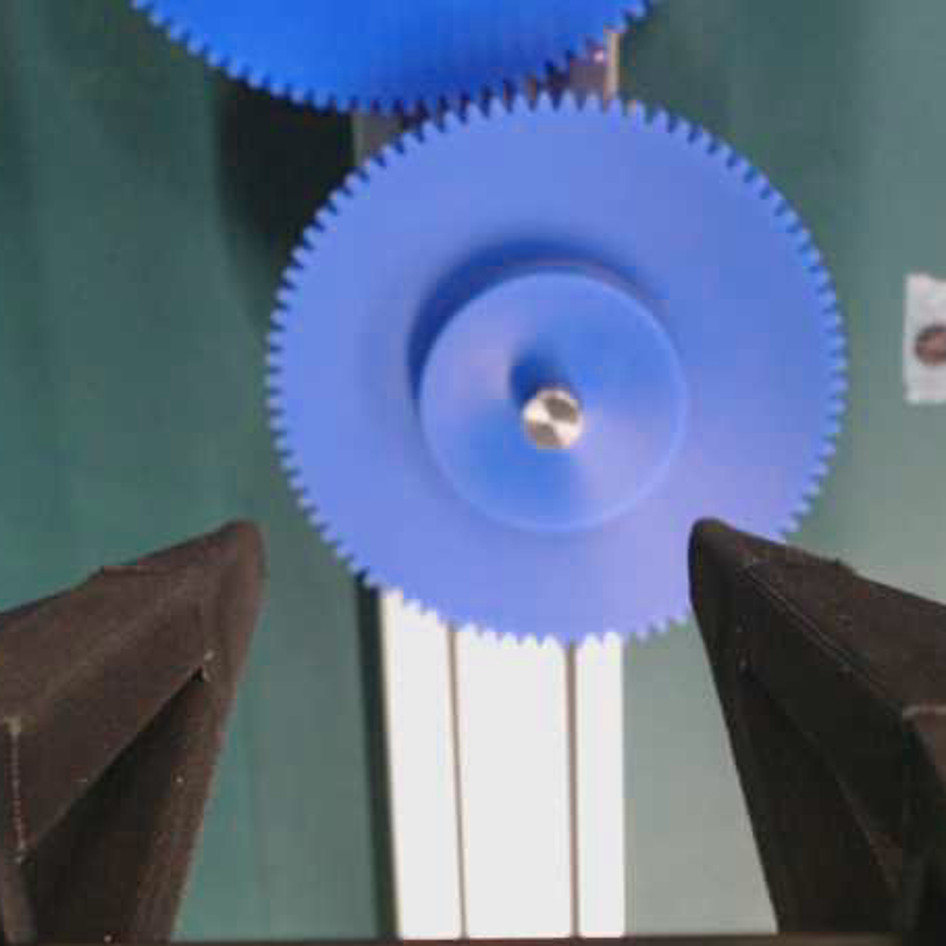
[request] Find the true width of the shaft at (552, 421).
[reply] I'd put it at 1.3 centimeters.
